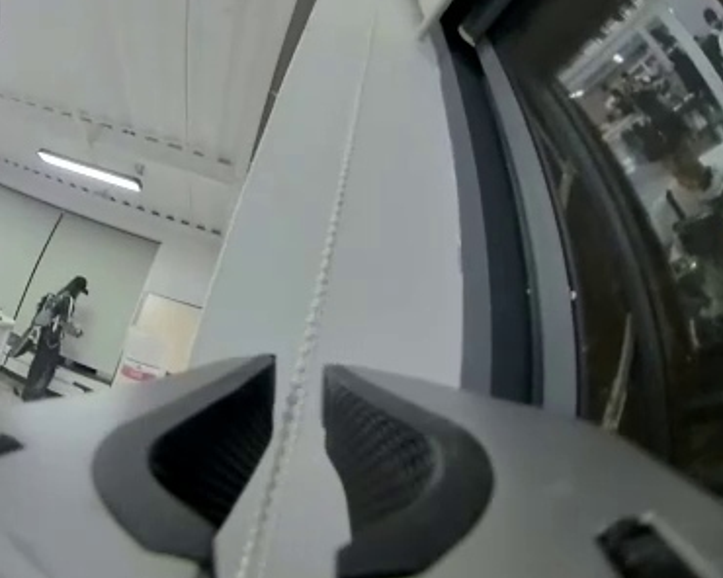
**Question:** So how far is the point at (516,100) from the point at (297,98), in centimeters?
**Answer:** around 27.7 cm

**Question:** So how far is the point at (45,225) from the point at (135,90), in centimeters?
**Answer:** around 286.7 cm

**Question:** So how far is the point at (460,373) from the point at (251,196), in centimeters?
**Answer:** around 24.2 cm

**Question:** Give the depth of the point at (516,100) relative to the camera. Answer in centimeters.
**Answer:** around 31.3 cm

